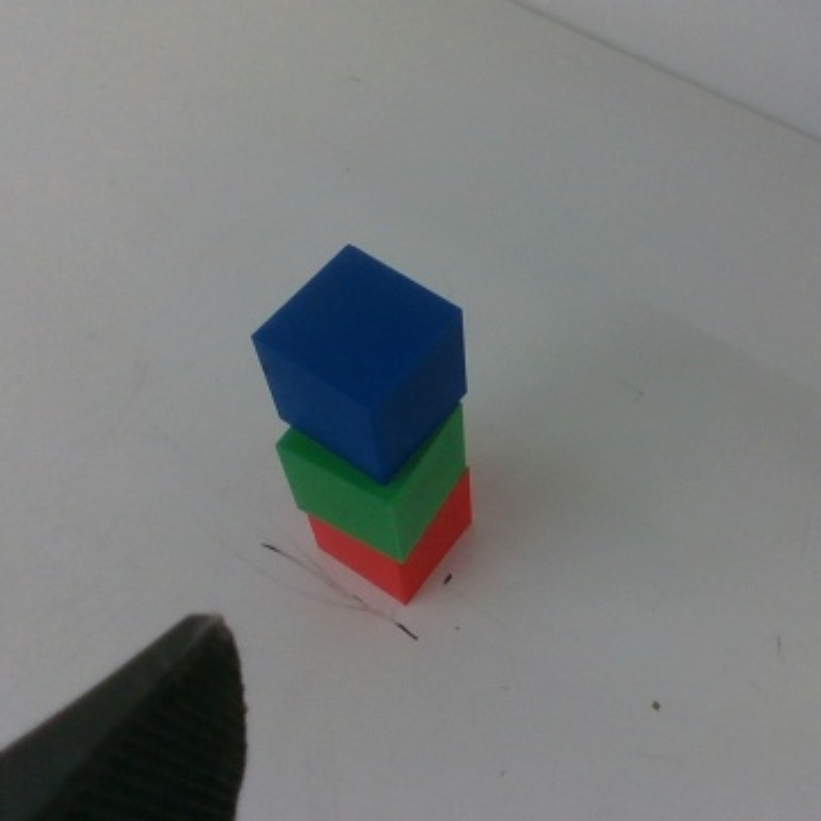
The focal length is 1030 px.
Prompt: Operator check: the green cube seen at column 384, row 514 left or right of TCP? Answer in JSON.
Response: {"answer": "left"}

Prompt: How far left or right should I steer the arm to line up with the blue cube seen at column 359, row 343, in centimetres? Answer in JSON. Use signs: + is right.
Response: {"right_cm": -5.4}

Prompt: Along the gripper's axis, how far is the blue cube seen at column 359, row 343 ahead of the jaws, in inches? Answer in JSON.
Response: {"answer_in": 9.0}

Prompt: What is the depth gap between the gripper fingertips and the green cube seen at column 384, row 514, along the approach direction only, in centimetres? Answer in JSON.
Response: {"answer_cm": 24.5}

